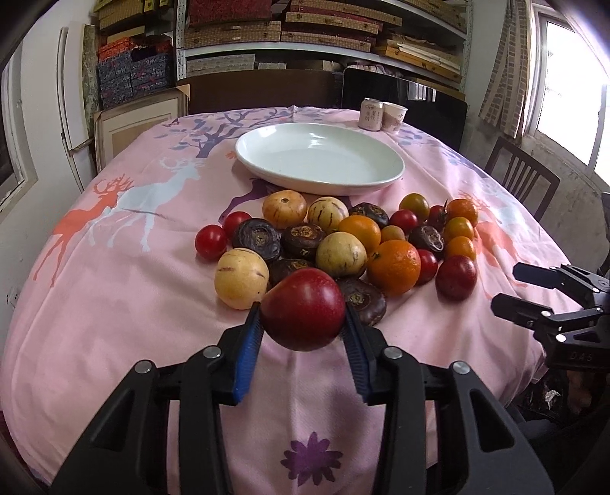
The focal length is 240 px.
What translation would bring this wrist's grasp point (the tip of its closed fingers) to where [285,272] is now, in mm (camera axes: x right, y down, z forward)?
(-11, -20, 32)

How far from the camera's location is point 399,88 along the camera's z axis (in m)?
1.063

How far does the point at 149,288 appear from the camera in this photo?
0.531 ft

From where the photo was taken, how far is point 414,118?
1.191m

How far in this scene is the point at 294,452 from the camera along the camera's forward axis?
3.31 inches

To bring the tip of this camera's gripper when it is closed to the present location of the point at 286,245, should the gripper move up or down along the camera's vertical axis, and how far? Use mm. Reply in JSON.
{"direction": "up", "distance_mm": 39}

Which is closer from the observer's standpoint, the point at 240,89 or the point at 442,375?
the point at 442,375

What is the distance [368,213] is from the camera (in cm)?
22.6

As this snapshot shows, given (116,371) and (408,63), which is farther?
(408,63)

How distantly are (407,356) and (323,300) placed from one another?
0.138 ft

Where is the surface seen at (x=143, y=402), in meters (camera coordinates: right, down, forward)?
(-0.046, 0.044, 0.045)

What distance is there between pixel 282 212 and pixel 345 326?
13.9 centimetres

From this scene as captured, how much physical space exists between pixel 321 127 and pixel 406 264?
0.361 metres

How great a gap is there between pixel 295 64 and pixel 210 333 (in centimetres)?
150.6

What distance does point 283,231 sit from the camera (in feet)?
0.726

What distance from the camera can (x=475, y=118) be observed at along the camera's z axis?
1.145 metres

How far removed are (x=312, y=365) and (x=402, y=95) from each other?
151.8 centimetres

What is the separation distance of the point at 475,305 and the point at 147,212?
0.356 metres

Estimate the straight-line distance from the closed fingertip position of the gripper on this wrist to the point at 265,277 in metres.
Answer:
0.036

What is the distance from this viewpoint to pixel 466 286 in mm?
160

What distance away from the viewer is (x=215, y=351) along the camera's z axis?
0.074 metres

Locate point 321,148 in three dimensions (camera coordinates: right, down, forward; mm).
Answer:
(36, -184, 391)

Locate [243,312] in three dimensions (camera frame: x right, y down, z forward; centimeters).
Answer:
(-4.1, 4.3, 15.8)

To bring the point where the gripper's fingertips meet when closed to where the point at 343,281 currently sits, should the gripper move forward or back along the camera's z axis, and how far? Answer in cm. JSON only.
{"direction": "forward", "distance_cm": 3.1}

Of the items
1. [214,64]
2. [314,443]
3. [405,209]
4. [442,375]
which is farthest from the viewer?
[214,64]

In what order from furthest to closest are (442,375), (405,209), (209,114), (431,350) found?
1. (209,114)
2. (405,209)
3. (431,350)
4. (442,375)

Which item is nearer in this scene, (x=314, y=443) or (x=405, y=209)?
(x=314, y=443)
